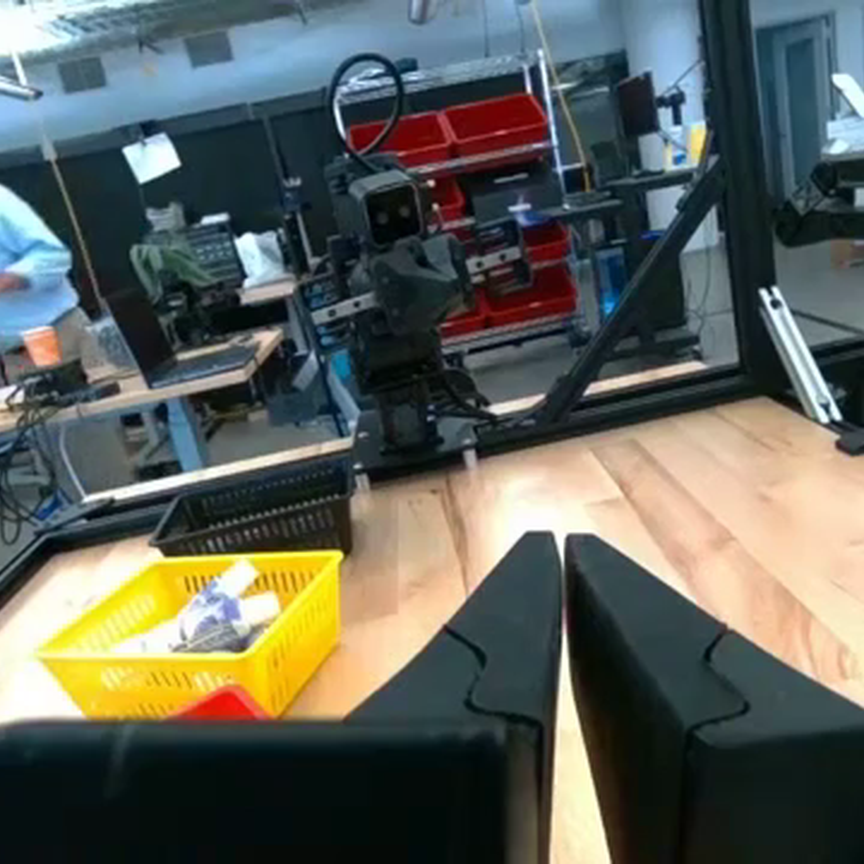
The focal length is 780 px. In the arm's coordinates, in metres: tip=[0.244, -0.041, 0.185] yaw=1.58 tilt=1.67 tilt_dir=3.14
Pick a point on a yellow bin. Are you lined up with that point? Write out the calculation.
Yellow bin: at (126, 685)
Going straight down, the gripper lands: below the picture
Offset right in the picture ~ -0.239 m
Offset up in the picture ~ 0.273 m
Picture right, in the arm's axes = (cos(yaw), sin(yaw)) = (cos(1.58), sin(1.58)) = (-0.009, 1.000)
Picture up, in the arm's axes = (-sin(yaw), cos(yaw)) = (-1.000, -0.009)
Move = offset right * picture right + offset up * picture up = -0.239 * (-0.009, 1.000) + 0.273 * (-1.000, -0.009) = (-0.271, -0.241) m
Target = tip + move = (0.244, -0.041) + (-0.271, -0.241) = (-0.027, -0.282) m
Length of the move = sqrt((-0.271)**2 + (-0.241)**2) = 0.363 m
Lined up (within 0.02 m)? 0.363 >= 0.02, so no
